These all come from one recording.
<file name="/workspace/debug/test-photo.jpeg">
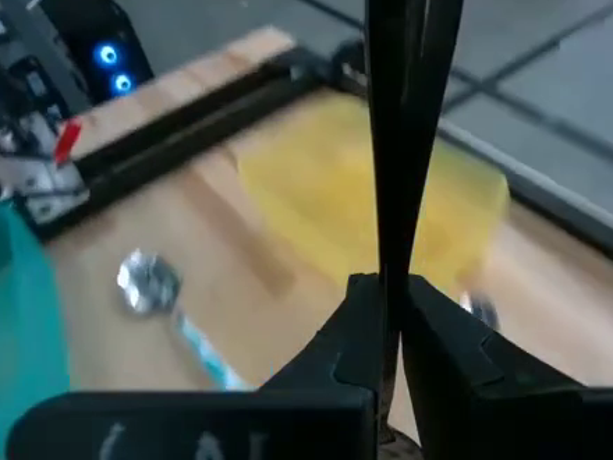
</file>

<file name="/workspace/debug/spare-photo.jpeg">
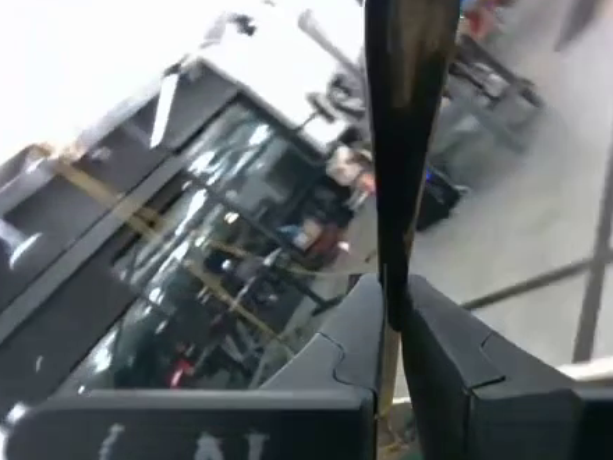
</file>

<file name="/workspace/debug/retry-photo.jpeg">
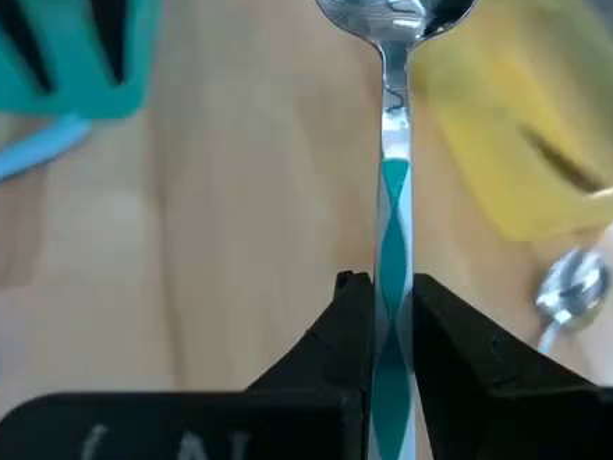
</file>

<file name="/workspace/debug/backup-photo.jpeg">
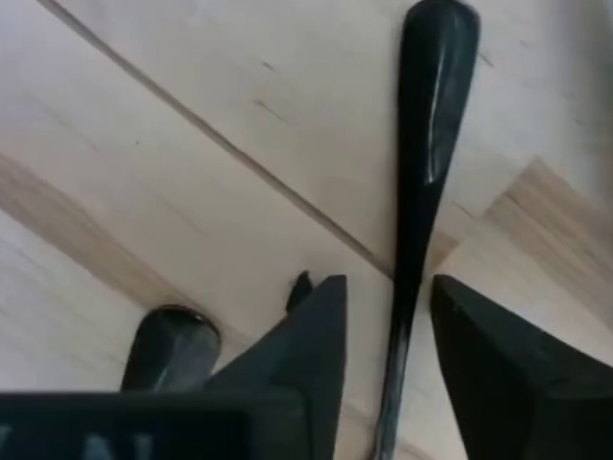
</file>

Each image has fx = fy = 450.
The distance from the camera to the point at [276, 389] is 6 cm.
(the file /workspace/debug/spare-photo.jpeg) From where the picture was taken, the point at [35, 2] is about 346 cm away.
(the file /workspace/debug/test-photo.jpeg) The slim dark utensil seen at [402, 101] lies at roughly 6 cm from the camera.
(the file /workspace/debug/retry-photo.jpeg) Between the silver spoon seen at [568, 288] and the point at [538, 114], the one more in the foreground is the silver spoon seen at [568, 288].
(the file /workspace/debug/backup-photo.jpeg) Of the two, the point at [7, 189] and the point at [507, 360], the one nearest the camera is the point at [507, 360].
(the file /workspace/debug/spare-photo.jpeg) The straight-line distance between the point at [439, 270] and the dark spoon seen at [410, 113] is 285 cm.
